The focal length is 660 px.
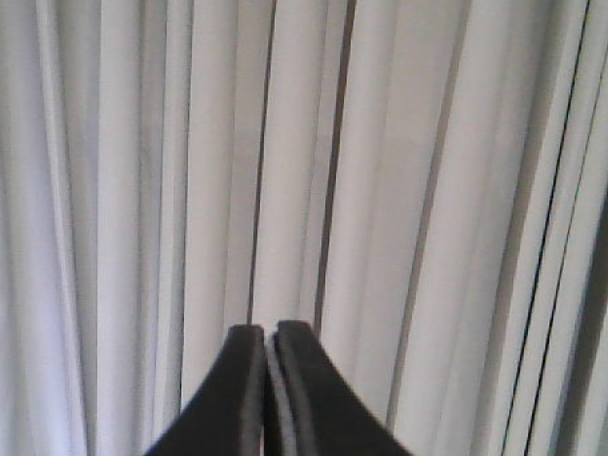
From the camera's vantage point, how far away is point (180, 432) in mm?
81

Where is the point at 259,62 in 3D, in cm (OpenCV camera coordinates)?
(-6.3, -23.7, 93.5)

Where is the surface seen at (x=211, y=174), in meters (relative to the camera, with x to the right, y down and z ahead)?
(-0.131, -0.077, 0.932)

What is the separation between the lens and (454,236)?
0.974 meters

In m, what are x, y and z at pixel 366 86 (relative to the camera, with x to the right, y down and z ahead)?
(0.086, -0.196, 0.913)

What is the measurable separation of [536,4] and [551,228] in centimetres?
31.2

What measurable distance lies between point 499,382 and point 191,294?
1.576ft

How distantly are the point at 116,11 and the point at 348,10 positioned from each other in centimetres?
31.8

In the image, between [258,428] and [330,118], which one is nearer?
[258,428]

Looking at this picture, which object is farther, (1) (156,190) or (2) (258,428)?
(1) (156,190)

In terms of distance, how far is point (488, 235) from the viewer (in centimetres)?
100.0

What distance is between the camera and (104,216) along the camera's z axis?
3.131 ft

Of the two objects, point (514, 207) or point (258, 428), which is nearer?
point (258, 428)

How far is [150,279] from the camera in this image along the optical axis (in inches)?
40.32

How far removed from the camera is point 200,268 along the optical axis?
97.8 centimetres

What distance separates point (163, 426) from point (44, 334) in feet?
0.795

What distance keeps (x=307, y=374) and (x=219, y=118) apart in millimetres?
833

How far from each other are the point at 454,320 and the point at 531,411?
183 millimetres

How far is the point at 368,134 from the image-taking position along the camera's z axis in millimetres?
926

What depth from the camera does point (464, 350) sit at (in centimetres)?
105.9

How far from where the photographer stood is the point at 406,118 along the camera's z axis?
3.141ft
